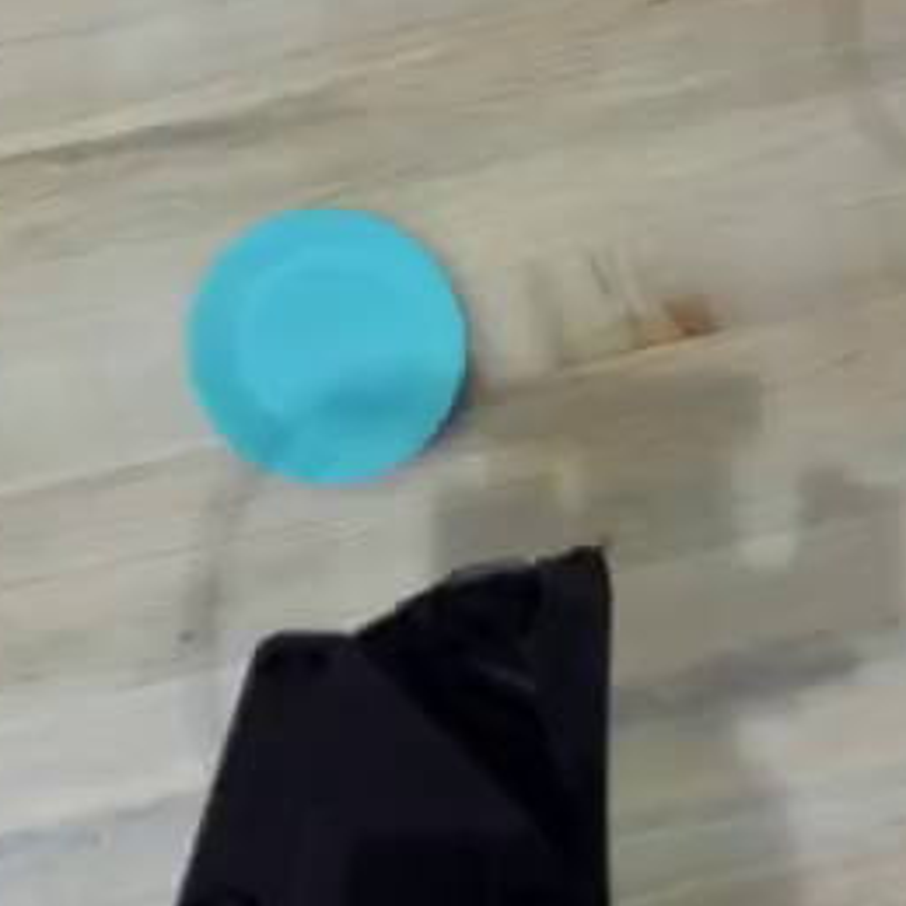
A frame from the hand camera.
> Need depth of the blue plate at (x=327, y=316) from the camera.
around 53.8 centimetres
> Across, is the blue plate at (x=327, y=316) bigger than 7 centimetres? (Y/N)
Y
